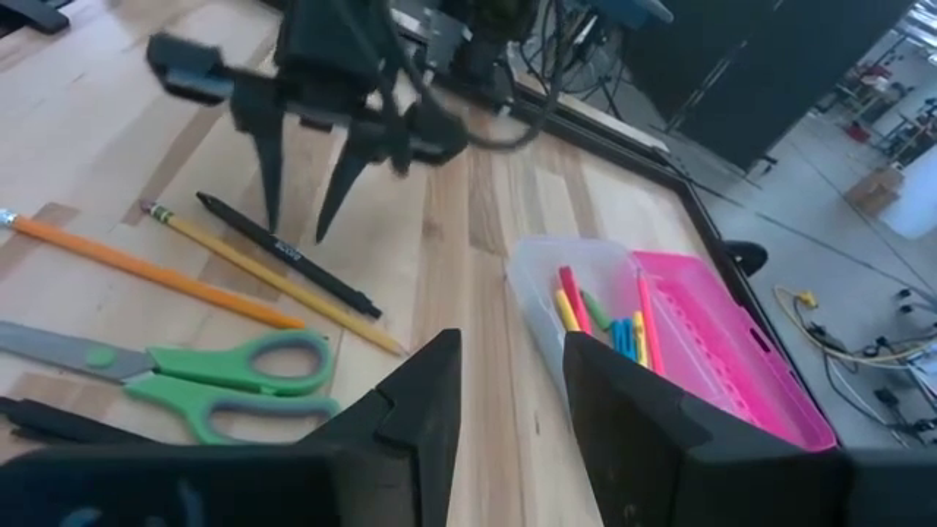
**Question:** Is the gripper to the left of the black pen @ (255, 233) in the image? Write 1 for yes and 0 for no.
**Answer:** 0

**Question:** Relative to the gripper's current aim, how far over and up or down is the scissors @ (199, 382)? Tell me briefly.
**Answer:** Approximately 14.5 cm left and 8.2 cm down.

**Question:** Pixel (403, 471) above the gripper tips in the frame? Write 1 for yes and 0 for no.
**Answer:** 0.

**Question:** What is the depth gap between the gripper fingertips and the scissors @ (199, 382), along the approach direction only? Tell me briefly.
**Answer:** About 10.5 cm.

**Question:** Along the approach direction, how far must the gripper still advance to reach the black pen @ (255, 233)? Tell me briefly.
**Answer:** About 20.2 cm.

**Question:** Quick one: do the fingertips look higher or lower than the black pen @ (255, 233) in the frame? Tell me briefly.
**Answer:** The fingertips are lower in the frame.

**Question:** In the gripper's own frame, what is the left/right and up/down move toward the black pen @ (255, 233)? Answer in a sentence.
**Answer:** It's 15.1 cm left and 3.3 cm down.

